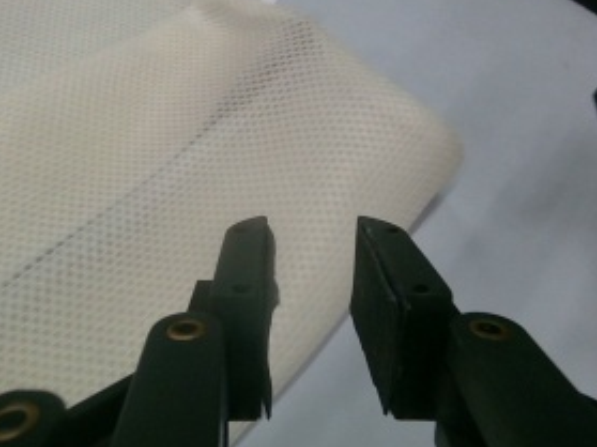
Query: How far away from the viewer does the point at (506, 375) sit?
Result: 6.4cm
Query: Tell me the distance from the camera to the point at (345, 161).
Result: 22.4cm
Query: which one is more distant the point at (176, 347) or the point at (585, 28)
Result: The point at (585, 28)
